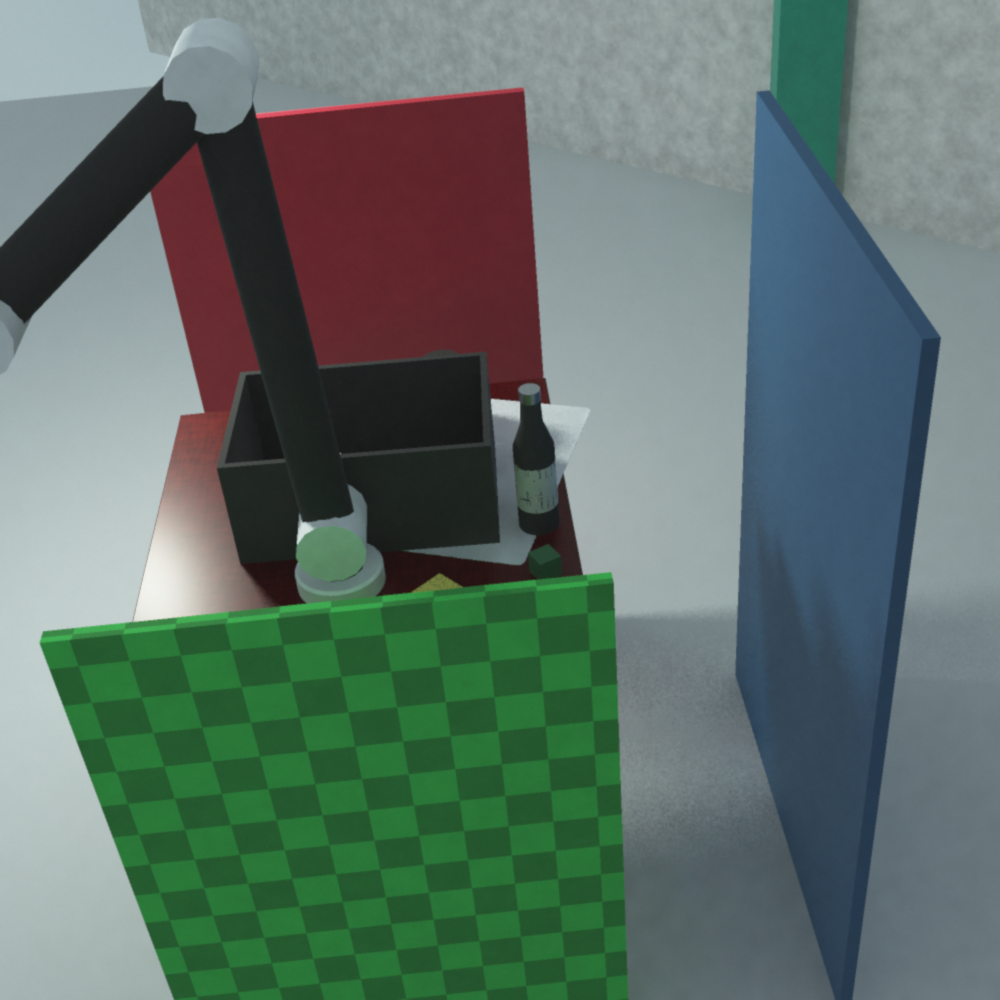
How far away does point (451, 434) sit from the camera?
2.121m

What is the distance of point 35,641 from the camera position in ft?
9.909

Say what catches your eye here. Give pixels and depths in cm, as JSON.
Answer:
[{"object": "bottle", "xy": [535, 467], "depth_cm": 187.1}]

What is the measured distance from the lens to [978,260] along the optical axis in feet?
13.606

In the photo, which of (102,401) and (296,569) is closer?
(296,569)

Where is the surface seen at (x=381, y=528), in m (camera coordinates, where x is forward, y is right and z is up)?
(1.913, -0.170, -0.041)

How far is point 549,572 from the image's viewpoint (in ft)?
6.075

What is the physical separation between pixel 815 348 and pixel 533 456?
0.419 meters

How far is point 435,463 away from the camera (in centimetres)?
185.0

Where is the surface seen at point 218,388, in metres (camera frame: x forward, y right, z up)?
(2.521, -0.532, 0.211)

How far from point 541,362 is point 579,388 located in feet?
3.909

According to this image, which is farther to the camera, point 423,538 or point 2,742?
point 2,742

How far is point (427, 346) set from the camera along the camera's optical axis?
98.39 inches

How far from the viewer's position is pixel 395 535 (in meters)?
1.921

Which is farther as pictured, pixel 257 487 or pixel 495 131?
pixel 495 131

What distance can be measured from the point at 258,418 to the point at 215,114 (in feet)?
2.369

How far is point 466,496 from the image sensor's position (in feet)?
6.183

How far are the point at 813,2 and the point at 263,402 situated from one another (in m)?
2.704
